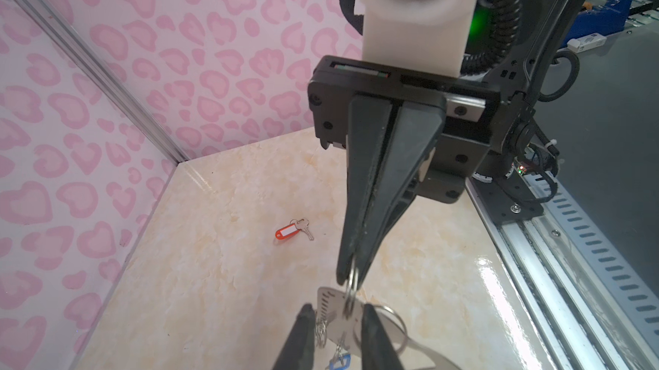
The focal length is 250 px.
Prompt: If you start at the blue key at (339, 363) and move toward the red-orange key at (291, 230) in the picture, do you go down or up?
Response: up

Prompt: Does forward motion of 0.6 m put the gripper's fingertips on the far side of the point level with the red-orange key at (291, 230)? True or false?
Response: True.

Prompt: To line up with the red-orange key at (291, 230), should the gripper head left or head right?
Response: left

